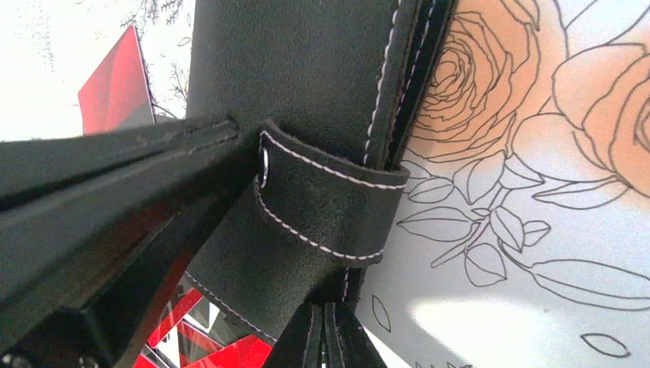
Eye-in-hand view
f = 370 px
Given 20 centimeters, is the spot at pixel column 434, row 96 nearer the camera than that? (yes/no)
yes

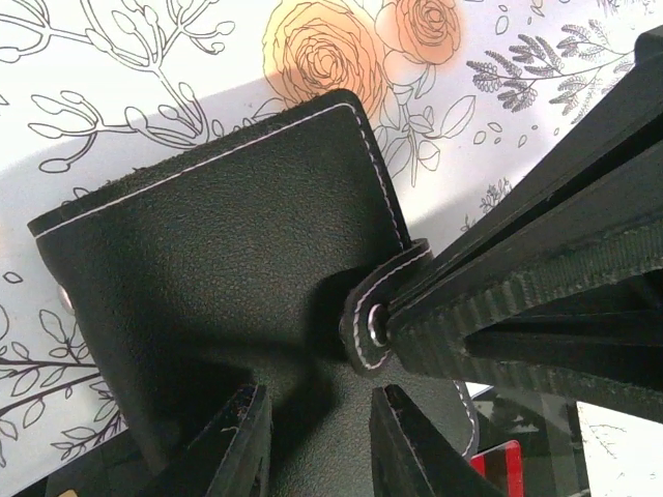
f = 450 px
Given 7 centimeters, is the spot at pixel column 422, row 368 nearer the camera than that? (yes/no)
no

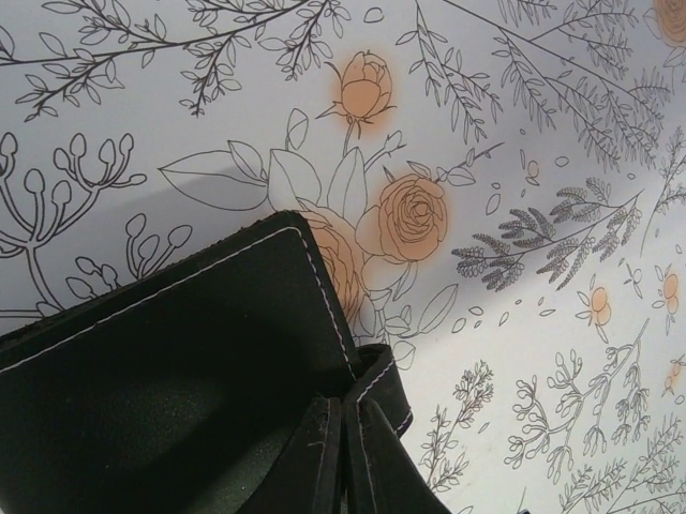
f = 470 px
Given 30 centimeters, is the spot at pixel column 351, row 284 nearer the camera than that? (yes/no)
yes

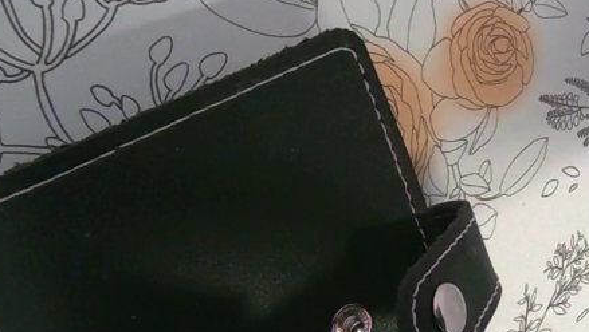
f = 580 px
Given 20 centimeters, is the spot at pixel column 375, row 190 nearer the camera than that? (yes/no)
yes

